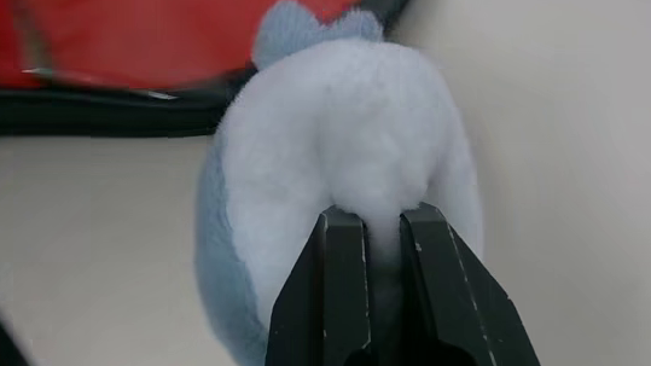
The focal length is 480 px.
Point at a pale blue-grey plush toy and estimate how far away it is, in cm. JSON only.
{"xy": [344, 122], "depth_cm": 9.2}
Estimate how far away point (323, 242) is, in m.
0.08
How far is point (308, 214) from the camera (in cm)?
9.3
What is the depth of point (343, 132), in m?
0.09
